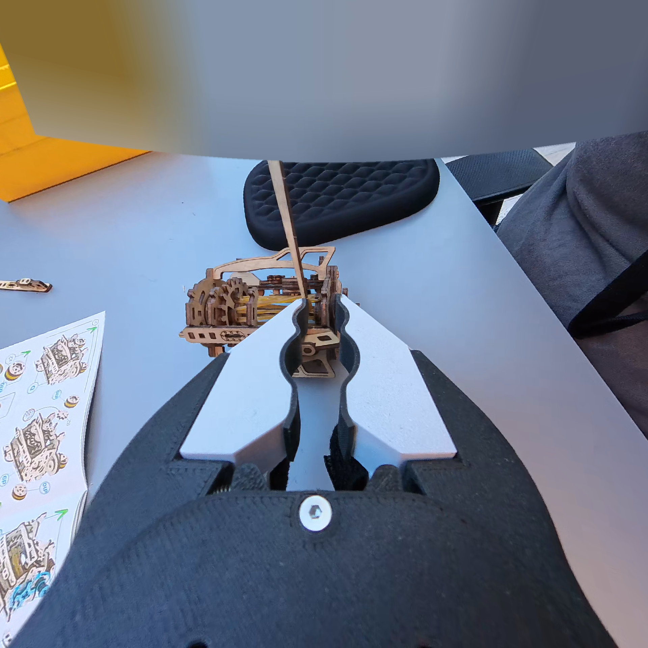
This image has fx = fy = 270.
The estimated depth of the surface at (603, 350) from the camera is 0.185 m.
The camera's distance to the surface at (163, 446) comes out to 0.066 m.
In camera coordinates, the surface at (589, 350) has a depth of 0.190 m.
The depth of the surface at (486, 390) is 0.172 m.
